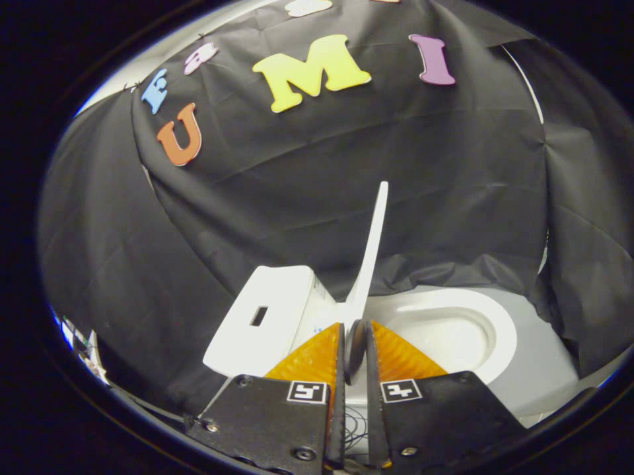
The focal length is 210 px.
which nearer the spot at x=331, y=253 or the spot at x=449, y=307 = spot at x=449, y=307
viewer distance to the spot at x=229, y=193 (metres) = 1.012
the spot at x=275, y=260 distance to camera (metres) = 1.247
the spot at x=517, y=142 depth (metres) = 0.450
